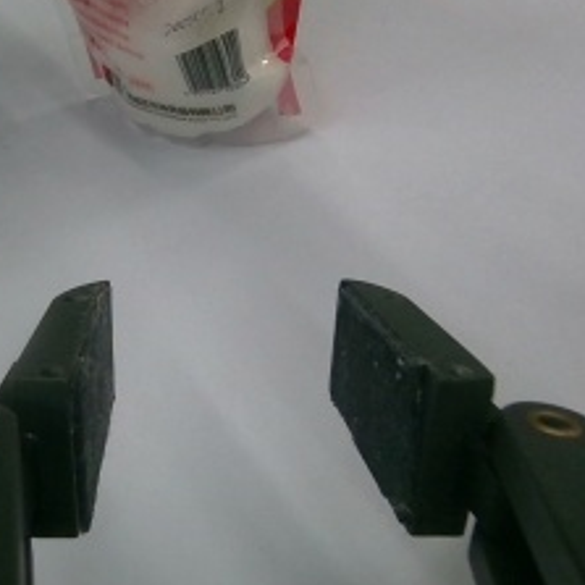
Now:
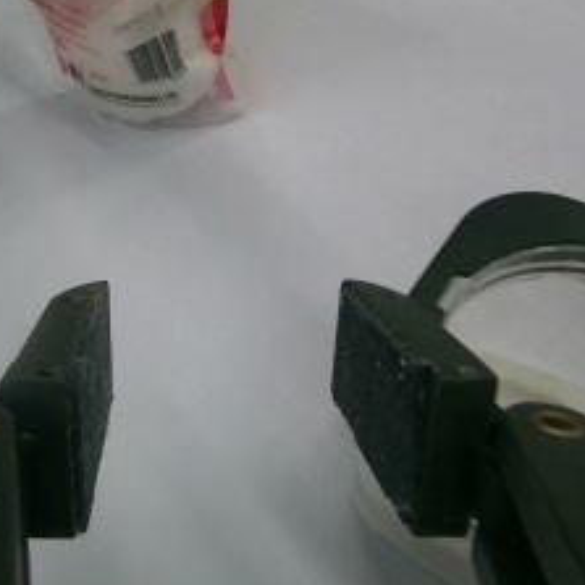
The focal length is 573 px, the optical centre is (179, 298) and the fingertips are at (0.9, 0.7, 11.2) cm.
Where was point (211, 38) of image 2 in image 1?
[278, 40]
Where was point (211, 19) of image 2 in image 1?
[279, 18]
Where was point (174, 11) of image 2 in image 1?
[238, 8]
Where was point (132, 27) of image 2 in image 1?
[187, 26]
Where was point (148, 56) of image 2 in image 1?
[204, 61]
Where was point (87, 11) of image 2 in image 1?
[132, 6]
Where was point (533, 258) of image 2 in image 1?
out of view
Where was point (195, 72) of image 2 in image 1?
[258, 81]
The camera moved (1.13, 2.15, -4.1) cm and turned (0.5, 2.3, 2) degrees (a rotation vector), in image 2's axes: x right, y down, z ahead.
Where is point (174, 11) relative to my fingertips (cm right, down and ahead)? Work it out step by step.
Match in image 1: (238, 8)
Lens distortion: small
With the camera's turn undone = (238, 8) rotated by (-0.5, -2.3, -2) degrees = (205, 14)
Shift in x = 205 - 174 = 31 px
Pixels from centre = 205 - 179 = 26 px
Depth = (focal length · move right - pixels from centre · move ahead) / shift = (573 · 1.13 - 26 · (-4.1)) / 31 = (647.49 - (-106.6)) / 31 = 754.09 / 31 = 24.3 cm
Right of the camera = (x - centre x) · depth / focal length = (174 - 179) · 24.3 / 573 = -0.2 cm
Down from the camera = (y - centre y) · depth / focal length = (11 - 298) · 24.3 / 573 = -12.2 cm
From the fingertips = (right, down, depth) - fingertips = (-0.2, -12.2, 24.3) - (0.9, 0.7, 11.2) = (-1.1, -12.9, 13.1) cm
If I closed now, would that point be between the fingertips? no
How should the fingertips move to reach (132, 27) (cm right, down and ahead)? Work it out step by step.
Match in image 1: (187, 26)
Lens distortion: small
With the camera's turn undone = (187, 26) rotated by (-0.5, -2.3, -2) degrees = (155, 32)
Shift in x = 155 - 132 = 23 px
Pixels from centre = 155 - 179 = -24 px
Depth = (focal length · move right - pixels from centre · move ahead) / shift = (573 · 1.13 - (-24) · (-4.1)) / 23 = (647.49 - 98.4) / 23 = 549.09 / 23 = 23.9 cm
Right of the camera = (x - centre x) · depth / focal length = (132 - 179) · 23.9 / 573 = -2.0 cm
Down from the camera = (y - centre y) · depth / focal length = (27 - 298) · 23.9 / 573 = -11.3 cm
From the fingertips = (right, down, depth) - fingertips = (-2.0, -11.3, 23.9) - (0.9, 0.7, 11.2) = (-2.9, -12.0, 12.7) cm
If I closed now, would that point be between the fingertips? no
